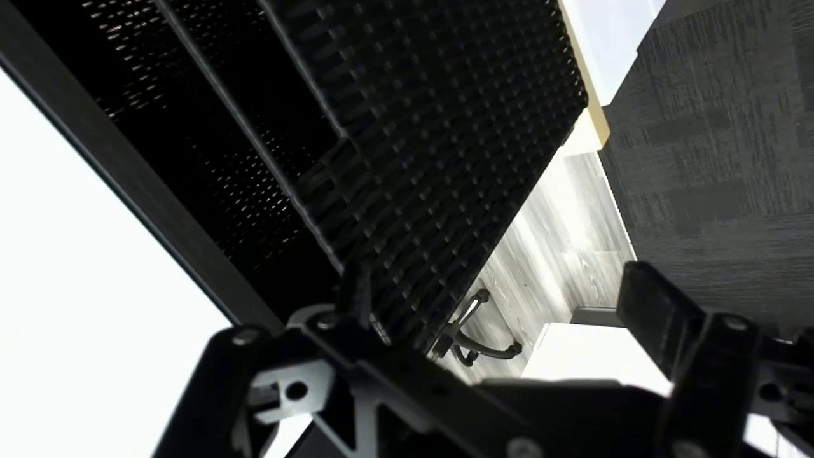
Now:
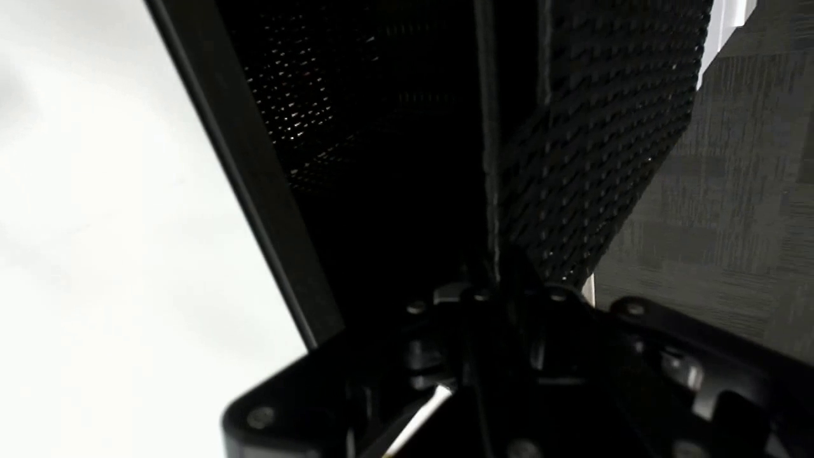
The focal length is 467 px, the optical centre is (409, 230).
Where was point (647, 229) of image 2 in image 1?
[673, 197]
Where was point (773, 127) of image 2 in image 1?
[762, 65]
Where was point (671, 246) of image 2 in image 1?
[703, 208]
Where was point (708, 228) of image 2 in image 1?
[734, 179]
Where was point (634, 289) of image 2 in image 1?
[681, 260]
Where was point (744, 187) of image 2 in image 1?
[755, 131]
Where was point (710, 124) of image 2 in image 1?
[699, 81]
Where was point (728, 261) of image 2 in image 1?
[766, 207]
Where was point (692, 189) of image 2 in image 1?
[704, 147]
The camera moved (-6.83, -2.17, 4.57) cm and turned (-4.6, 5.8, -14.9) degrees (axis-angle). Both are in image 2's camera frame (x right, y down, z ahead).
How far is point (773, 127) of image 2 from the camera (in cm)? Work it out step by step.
Same point in image 1: (762, 65)
Lens distortion: small
Without the rotation = (762, 65) rotated by (4.6, -5.8, 14.9) degrees = (733, 123)
Shift in x = 733 - 773 = -40 px
Pixels from centre = 733 - 409 = 324 px
Depth = (focal length * move right - pixels from centre * move ahead) / shift = (467 * (-6.83) - 324 * 4.57) / (-40) = (-3189.61 - 1480.68) / (-40) = -4670.29 / (-40) = 116.8 cm
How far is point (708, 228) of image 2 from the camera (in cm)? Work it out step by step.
Same point in image 1: (734, 179)
Lens distortion: small
Without the rotation = (734, 179) rotated by (4.6, -5.8, 14.9) degrees = (677, 220)
Shift in x = 677 - 708 = -31 px
Pixels from centre = 677 - 409 = 268 px
Depth = (focal length * move right - pixels from centre * move ahead) / shift = (467 * (-6.83) - 268 * 4.57) / (-31) = (-3189.61 - 1224.76) / (-31) = -4414.37 / (-31) = 142.4 cm
